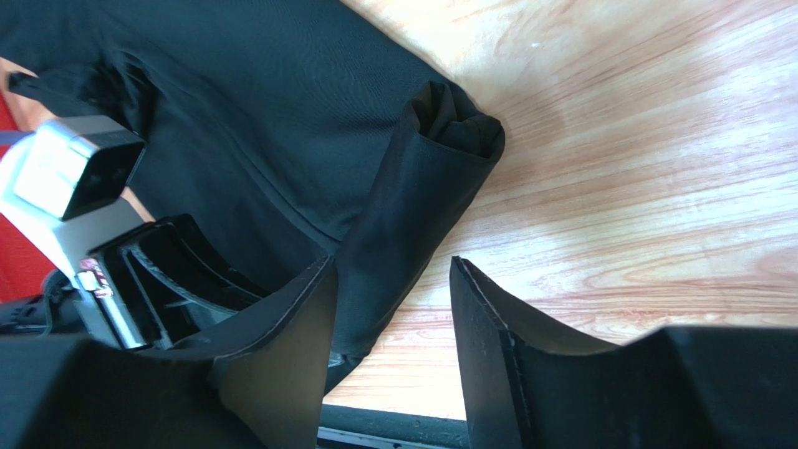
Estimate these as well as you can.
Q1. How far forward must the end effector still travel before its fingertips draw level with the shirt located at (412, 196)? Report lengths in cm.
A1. 2.9 centimeters along the approach axis.

